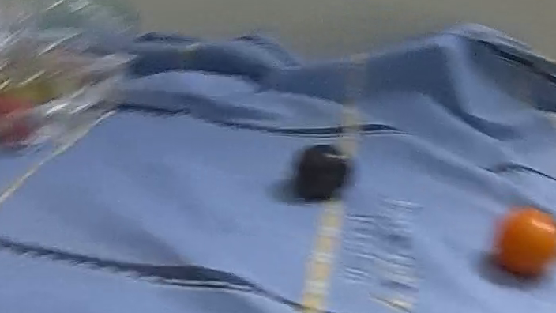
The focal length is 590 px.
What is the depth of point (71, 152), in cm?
30.4
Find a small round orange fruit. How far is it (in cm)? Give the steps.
Position in the image: (527, 239)
Endpoints: (518, 279), (541, 210)
Size in the image = sqrt((541 - 518)**2 + (279 - 210)**2) = 73 px
Real size ~ 3.0 cm
Depth = focal length * real size / size in the image = 590 * 3.0 / 73 = 24.2 cm
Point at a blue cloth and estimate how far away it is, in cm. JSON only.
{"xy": [108, 256], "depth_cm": 22.8}
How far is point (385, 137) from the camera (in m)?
0.337
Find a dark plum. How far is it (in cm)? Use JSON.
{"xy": [320, 171], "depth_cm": 27.6}
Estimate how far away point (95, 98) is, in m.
0.346
